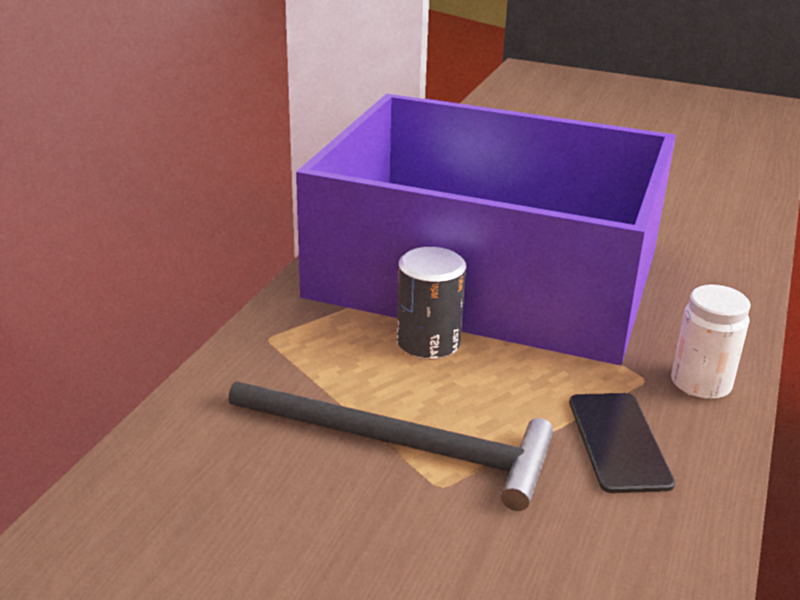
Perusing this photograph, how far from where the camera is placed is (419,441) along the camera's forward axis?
943mm

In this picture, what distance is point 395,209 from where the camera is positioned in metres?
1.096

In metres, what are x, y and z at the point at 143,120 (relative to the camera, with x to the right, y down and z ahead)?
(-1.007, -0.704, 3.785)

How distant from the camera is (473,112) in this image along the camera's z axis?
4.322ft

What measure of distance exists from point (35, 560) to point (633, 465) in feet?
1.810

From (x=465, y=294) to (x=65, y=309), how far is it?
1747mm

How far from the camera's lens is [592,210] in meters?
1.327

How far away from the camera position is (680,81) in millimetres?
1980

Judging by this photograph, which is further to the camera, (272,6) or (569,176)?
(272,6)

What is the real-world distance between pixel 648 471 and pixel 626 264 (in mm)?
228

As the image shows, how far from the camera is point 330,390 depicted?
1.040m

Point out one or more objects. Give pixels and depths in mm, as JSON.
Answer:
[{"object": "jar", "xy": [710, 341], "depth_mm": 1001}, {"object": "phone", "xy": [620, 443], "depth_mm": 962}]

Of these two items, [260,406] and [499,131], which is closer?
[260,406]

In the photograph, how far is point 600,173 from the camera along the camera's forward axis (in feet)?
4.256

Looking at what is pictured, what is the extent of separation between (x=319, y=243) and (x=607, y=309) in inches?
13.65

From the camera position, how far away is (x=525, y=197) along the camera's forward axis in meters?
1.352

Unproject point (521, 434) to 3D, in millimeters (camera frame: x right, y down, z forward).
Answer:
(124, 137, 983)

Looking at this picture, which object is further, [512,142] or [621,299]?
[512,142]
